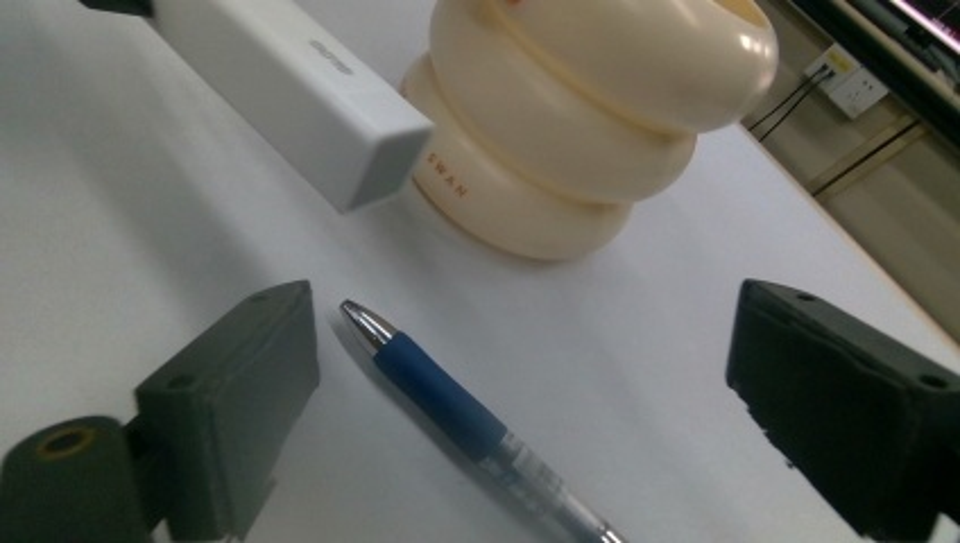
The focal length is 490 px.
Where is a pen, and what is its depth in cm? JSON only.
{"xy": [458, 412], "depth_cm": 12.4}
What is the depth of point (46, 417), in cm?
9.3
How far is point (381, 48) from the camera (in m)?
0.223
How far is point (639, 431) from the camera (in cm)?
16.3
